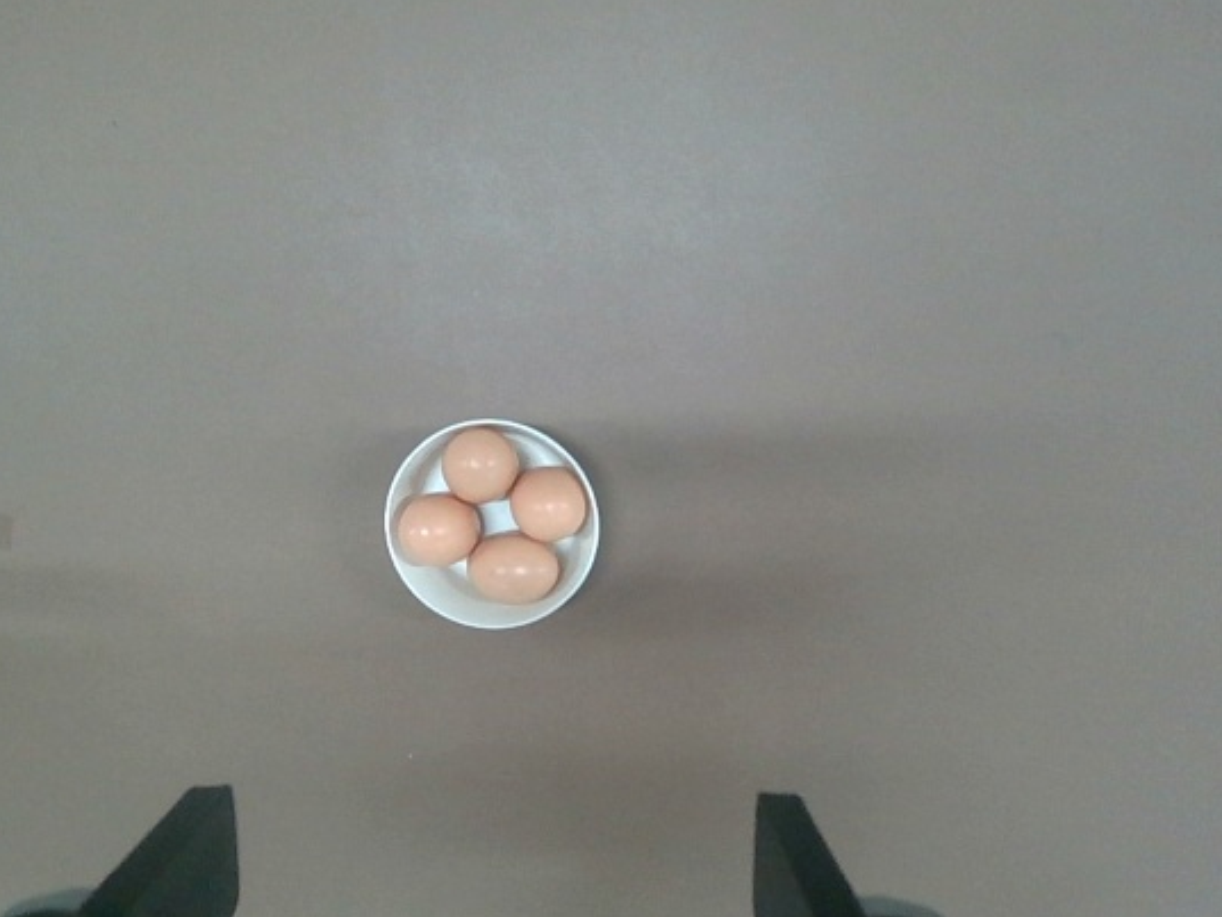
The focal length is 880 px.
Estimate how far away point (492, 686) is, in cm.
55.6
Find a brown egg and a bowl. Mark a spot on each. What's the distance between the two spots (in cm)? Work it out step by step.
Brown egg: at (515, 569), depth ≈ 48.9 cm
Bowl: at (444, 590), depth ≈ 50.9 cm
Gap across the image ≈ 4.4 cm
Depth gap = 50.9 - 48.9 = 2.0 cm
Straight-line distance = √(gap across the image² + depth gap²) = √(4.4² + 2.0²) = 4.8 cm
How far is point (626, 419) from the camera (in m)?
0.517
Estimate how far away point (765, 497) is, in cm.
52.2
